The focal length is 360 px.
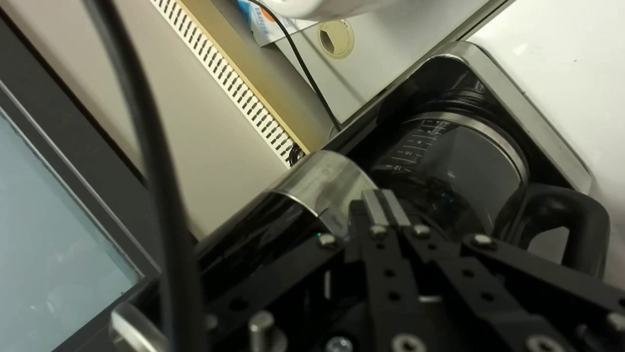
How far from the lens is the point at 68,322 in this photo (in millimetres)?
496

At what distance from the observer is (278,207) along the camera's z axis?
0.18 meters

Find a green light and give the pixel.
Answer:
(319, 234)

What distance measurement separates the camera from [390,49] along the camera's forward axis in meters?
0.54

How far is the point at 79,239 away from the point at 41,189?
9.0cm

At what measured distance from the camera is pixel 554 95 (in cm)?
32.4

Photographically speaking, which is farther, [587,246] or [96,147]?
[96,147]

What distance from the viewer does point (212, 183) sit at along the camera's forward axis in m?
0.56

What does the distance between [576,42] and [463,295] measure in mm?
310

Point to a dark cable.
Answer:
[156,171]

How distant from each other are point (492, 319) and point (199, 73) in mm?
608

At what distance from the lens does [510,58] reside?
0.33 m

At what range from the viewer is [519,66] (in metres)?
0.33

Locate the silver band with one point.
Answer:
(332, 181)

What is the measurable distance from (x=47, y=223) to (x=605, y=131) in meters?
0.67

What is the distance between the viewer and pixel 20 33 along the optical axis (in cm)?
50.4

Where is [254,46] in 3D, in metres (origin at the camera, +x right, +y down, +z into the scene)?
(-0.108, -0.238, 0.652)

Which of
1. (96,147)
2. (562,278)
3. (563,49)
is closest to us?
(562,278)

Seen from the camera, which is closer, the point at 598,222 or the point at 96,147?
the point at 598,222

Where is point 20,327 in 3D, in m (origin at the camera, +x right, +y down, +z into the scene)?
(-0.383, 0.196, 0.468)
